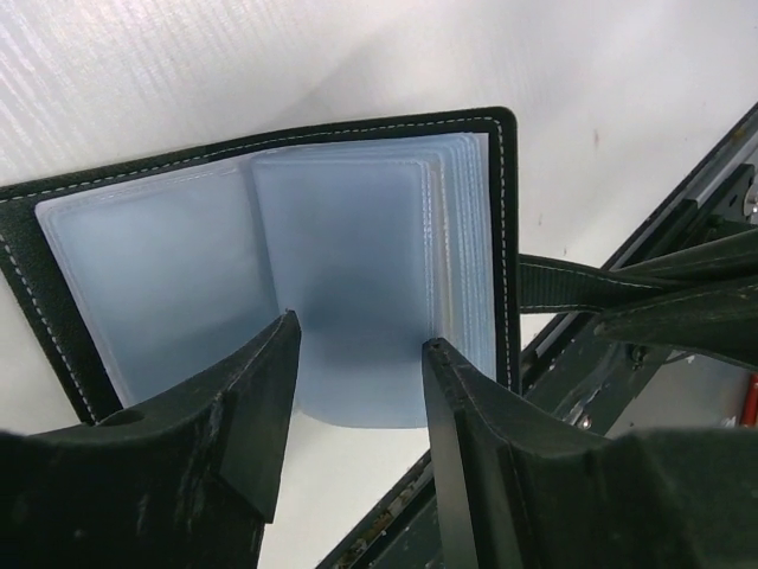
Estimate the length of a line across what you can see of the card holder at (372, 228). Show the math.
True span ≈ 13.2 cm
Opposite edges: (25, 311), (515, 261)
Span in the image = √((515 − 25)² + (311 − 261)²) = 493 px
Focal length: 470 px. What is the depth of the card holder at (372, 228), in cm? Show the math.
Depth = focal length × true span / span in the image = 470 × 13.2 / 493 = 12.6 cm
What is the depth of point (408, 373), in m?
0.148
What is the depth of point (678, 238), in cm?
36.5
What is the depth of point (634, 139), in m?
0.290
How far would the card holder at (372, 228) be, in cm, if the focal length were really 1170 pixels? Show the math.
Depth = focal length × true span / span in the image = 1170 × 13.2 / 493 = 31.3 cm
